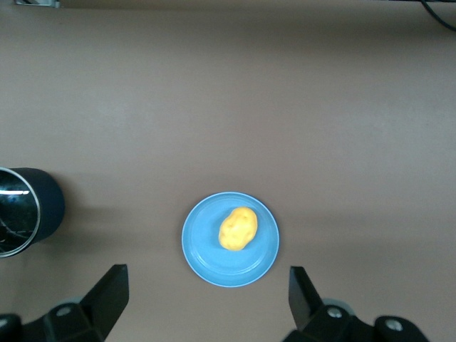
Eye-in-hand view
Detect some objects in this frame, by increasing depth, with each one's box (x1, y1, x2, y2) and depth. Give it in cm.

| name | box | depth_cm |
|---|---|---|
| yellow potato | [219, 207, 257, 251] | 53.4 |
| dark metal cup | [0, 167, 65, 258] | 56.2 |
| blue plate | [182, 192, 279, 287] | 58.4 |

